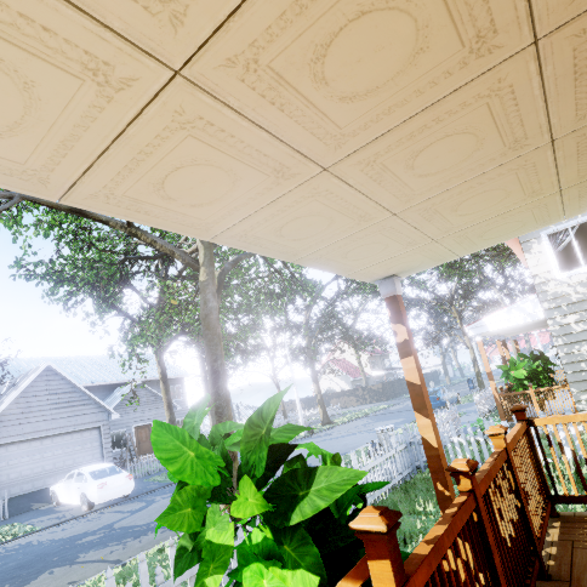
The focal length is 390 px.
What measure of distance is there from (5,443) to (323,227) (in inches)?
819

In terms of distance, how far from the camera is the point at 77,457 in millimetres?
18951

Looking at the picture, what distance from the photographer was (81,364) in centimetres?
3116

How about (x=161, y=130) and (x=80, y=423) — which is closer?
(x=161, y=130)

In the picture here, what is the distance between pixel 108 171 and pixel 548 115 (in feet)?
7.61

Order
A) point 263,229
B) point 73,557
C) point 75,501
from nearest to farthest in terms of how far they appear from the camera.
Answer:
point 263,229 < point 73,557 < point 75,501

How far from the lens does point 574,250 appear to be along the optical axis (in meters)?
13.9

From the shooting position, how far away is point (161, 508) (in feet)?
38.5

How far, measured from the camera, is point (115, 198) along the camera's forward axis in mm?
2012

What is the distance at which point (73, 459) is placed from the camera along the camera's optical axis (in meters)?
18.8

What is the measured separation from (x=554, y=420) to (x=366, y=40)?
4011mm

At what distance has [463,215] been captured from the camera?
336 cm

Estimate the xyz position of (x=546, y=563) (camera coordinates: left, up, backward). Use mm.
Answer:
(-1962, -2115, -2987)

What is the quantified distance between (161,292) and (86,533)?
24.4 ft

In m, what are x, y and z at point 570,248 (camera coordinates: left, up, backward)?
(-9.33, 1.46, -13.92)

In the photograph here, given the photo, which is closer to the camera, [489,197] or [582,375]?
[489,197]

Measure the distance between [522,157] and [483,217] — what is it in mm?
958

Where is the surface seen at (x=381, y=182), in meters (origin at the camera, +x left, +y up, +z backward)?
(-0.53, 0.67, -2.51)

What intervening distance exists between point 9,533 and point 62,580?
738 cm

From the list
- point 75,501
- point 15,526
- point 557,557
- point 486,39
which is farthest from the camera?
point 75,501

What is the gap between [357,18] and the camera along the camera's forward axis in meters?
1.39

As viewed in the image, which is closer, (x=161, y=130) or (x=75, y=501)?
(x=161, y=130)

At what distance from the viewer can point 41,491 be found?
54.9 ft
